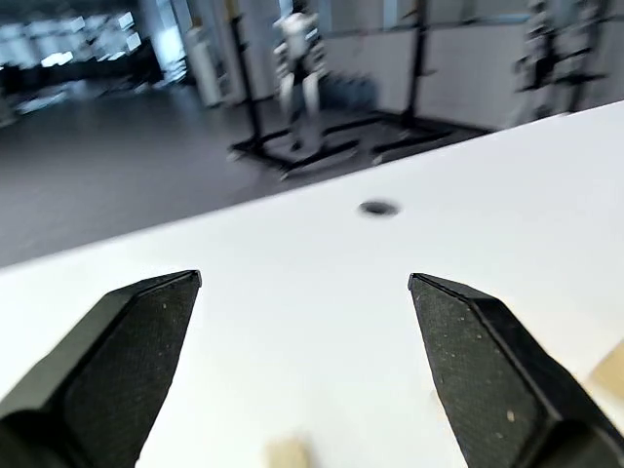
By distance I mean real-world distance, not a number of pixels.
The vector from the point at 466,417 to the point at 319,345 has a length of 0.191m.
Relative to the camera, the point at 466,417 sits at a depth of 0.066m.
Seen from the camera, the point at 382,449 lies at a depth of 0.185m.
